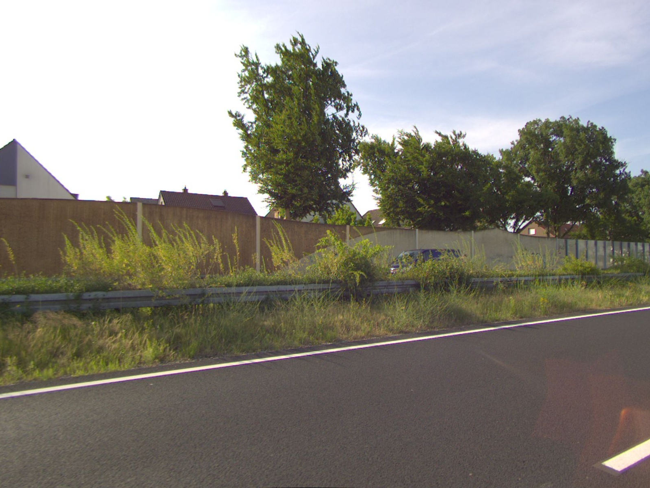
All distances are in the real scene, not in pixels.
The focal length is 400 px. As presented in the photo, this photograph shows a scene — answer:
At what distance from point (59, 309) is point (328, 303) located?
16.7ft

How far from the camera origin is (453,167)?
3942 cm

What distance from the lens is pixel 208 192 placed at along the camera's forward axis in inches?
1784

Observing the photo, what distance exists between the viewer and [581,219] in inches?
2134

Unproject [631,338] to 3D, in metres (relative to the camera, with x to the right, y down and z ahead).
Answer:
(5.34, 1.58, 7.14)

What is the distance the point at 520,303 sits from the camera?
10551 millimetres

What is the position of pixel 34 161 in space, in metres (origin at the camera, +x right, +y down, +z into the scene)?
(-24.15, -6.59, 32.52)

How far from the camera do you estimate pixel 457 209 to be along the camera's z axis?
3468 centimetres

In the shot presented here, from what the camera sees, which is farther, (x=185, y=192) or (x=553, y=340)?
(x=185, y=192)

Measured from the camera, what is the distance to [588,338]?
276 inches

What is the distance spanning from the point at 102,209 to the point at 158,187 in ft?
87.2

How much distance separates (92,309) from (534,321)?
859 centimetres

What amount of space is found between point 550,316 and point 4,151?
39.1 meters

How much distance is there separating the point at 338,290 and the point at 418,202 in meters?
27.7

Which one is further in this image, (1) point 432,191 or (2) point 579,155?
(2) point 579,155

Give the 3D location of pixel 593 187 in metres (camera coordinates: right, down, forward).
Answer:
(28.08, -5.67, 42.88)

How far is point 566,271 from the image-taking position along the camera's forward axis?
15.3 m

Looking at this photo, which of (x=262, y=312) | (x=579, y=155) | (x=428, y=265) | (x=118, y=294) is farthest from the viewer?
(x=579, y=155)

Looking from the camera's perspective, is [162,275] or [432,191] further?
[432,191]

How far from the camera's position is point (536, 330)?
757 centimetres

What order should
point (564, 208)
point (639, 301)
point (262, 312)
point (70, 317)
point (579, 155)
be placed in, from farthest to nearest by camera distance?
point (564, 208), point (579, 155), point (639, 301), point (262, 312), point (70, 317)

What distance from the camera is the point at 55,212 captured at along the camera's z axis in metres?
16.6

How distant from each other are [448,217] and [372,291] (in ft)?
88.9
